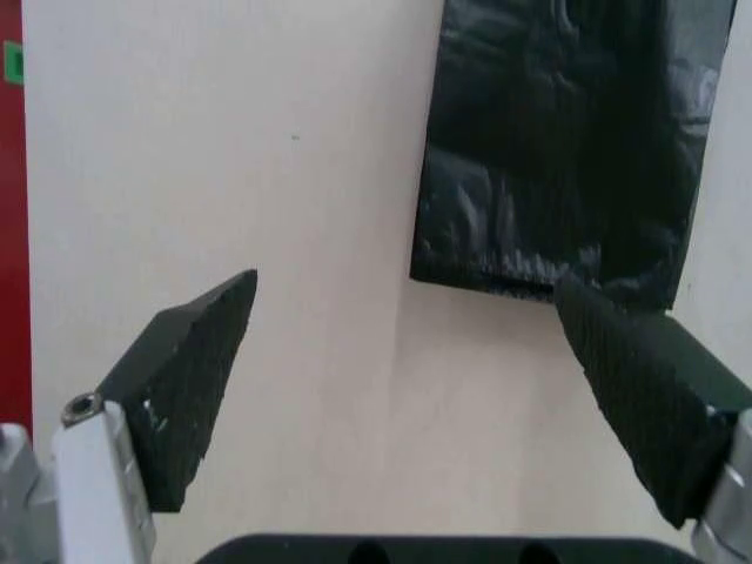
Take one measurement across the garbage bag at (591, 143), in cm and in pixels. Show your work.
Physical size ≈ 29.9 cm
Opposite edges: (429, 122), (702, 158)
Size in the image = √((702 - 429)² + (158 - 122)²) = 275 px
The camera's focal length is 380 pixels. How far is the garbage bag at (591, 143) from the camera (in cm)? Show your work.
Distance from the camera = focal length · physical size / size in the image = 380 · 29.9 / 275 = 41.3 cm
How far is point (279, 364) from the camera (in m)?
0.46
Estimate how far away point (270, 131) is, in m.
0.41
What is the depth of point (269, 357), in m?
0.46
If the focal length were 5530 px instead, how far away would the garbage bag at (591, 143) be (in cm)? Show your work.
Distance from the camera = focal length · physical size / size in the image = 5530 · 29.9 / 275 = 601.3 cm
